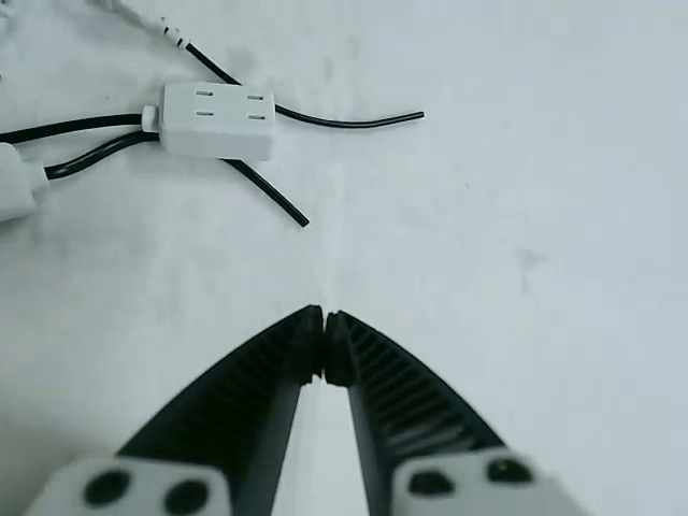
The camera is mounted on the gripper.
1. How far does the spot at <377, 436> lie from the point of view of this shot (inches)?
It's roughly 3.5 in from the lens.
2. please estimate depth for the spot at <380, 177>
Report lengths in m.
Maybe 0.254 m.
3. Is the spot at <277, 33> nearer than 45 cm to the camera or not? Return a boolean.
True
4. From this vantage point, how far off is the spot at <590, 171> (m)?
Depth: 0.292 m.
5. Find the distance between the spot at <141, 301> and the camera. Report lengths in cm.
I'd estimate 21.9 cm.
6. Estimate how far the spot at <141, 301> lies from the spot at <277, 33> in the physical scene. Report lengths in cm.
Estimated: 14.5 cm.
